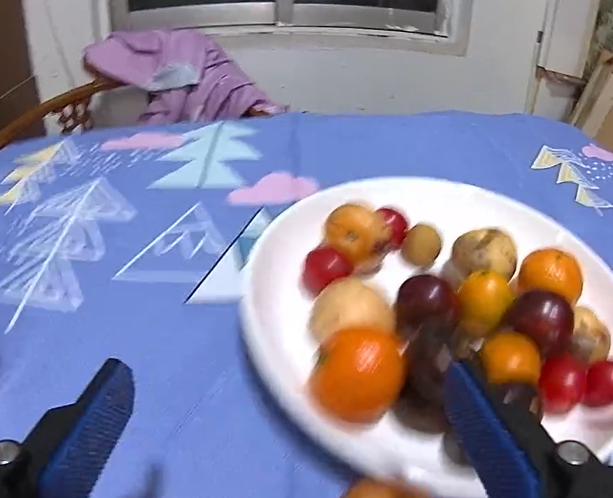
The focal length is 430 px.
The nearer to the camera, of the blue tablecloth at (169, 489) and the spot at pixel (451, 86), is the blue tablecloth at (169, 489).
The vector from the blue tablecloth at (169, 489) to the spot at pixel (502, 171) has a length of 43.6 centimetres.
The camera is separated from the spot at pixel (374, 342) by 18.1 centimetres.
The depth at the spot at pixel (230, 54) is 119.3 centimetres.
The picture puts the spot at pixel (455, 114) at a depth of 55.0 centimetres.
